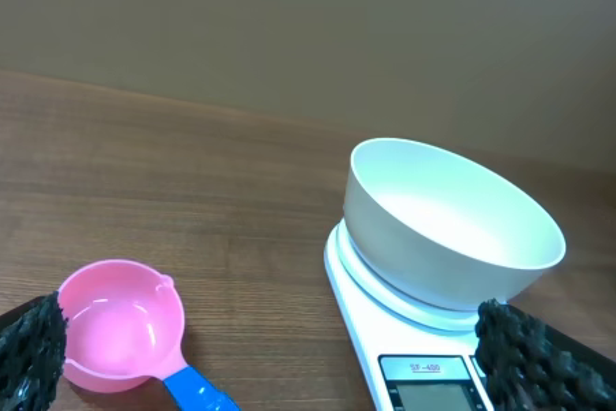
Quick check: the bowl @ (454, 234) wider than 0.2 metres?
no

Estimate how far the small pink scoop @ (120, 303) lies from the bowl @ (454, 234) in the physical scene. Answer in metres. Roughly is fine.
That's roughly 0.28 metres.

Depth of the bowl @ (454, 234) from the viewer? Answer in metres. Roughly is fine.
It's roughly 0.40 metres from the lens.

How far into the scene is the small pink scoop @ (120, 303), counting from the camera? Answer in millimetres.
278 millimetres or so.

